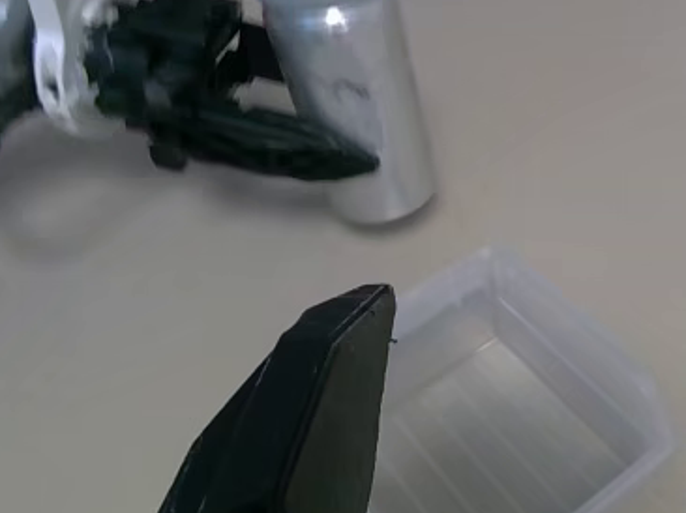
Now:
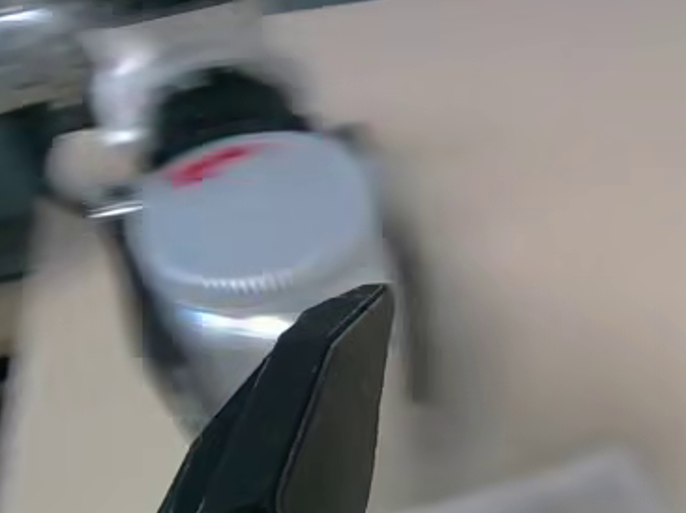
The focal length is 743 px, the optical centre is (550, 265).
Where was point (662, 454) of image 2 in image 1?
[545, 269]
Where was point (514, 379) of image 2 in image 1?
[383, 246]
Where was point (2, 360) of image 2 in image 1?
out of view
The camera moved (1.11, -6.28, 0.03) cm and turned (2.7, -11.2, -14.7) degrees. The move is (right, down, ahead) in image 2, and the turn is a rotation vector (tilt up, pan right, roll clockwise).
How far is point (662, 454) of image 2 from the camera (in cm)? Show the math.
In image 1: (545, 269)
Lens distortion: small
Without the rotation = (545, 269) rotated by (-2.7, 11.2, 14.7) degrees = (685, 322)
Parallax in y = 322 - 454 = -132 px
Pixels from centre = 322 - 265 = 57 px
Depth = (focal length · move down - pixels from centre · move ahead) / parallax = (743 · (-6.28) - 57 · 0.03) / (-132) = (-4666.04 - 1.71) / (-132) = -4667.75 / (-132) = 35.4 cm
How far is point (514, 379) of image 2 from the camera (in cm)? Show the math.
In image 1: (383, 246)
Lens distortion: small
Without the rotation = (383, 246) rotated by (-2.7, 11.2, 14.7) degrees = (535, 258)
Parallax in y = 258 - 379 = -121 px
Pixels from centre = 258 - 265 = -7 px
Depth = (focal length · move down - pixels from centre · move ahead) / parallax = (743 · (-6.28) - (-7) · 0.03) / (-121) = (-4666.04 - (-0.21)) / (-121) = -4665.83 / (-121) = 38.6 cm
